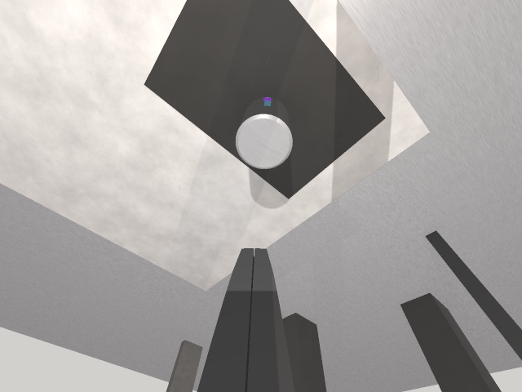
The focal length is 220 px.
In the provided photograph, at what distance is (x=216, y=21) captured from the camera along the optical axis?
305 mm

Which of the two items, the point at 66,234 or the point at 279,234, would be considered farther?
the point at 66,234

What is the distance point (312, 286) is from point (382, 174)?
1208 mm

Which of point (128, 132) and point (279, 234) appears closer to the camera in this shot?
point (128, 132)

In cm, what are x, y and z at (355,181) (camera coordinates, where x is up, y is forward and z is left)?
(2.8, 43.5, -18.4)

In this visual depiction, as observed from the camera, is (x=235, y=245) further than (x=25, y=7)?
Yes

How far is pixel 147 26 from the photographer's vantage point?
0.313 metres

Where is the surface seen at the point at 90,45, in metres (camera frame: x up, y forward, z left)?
(0.223, 0.330, 0.253)

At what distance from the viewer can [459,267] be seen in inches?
54.08

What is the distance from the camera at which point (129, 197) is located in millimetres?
485

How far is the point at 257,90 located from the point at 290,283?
1.985 m

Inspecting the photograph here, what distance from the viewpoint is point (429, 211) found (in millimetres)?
1523

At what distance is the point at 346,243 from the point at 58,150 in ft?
5.699

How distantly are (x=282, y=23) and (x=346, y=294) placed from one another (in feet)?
7.517

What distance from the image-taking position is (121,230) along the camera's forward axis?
0.544m

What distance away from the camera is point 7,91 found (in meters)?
0.373

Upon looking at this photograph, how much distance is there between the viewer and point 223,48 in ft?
1.058

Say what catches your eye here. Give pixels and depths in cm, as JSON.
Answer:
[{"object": "can", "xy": [264, 134], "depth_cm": 27.8}]
